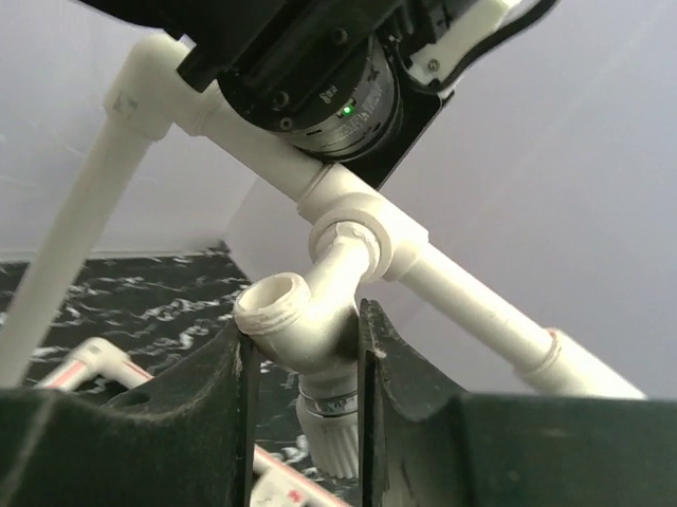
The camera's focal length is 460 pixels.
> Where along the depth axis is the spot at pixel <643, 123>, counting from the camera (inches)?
Somewhere near 23.3 in.
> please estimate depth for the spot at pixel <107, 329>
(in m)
The spot at pixel <107, 329> sits about 0.580 m away.
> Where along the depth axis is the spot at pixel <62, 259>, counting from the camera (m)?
0.258 m from the camera.
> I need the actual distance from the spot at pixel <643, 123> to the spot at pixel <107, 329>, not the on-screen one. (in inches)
The distance is about 29.2 in.
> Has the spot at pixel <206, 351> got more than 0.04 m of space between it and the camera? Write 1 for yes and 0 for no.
1
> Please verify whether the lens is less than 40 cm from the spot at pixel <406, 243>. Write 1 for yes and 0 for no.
1
